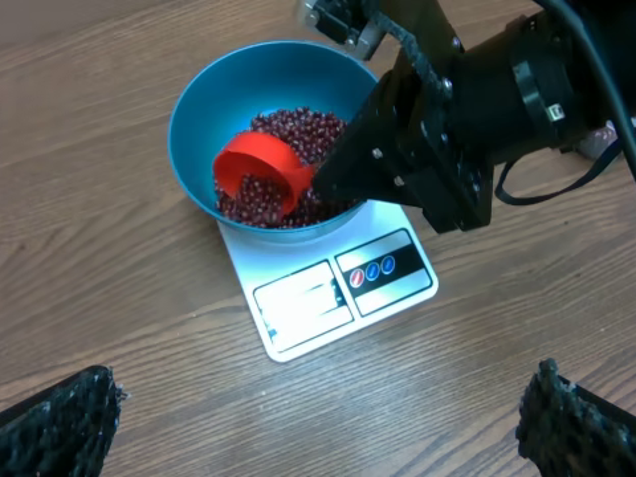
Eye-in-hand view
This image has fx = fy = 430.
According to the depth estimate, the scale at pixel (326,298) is 0.351 m from the camera.
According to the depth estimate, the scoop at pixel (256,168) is 0.297 m from the camera.
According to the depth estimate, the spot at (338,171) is 0.251 m from the camera.
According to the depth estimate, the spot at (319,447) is 0.325 m from the camera.
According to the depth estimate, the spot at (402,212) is 0.375 m from the camera.
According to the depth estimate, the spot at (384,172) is 0.240 m from the camera.
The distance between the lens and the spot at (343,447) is 0.325 m.
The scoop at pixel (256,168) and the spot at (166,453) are 0.224 m apart.
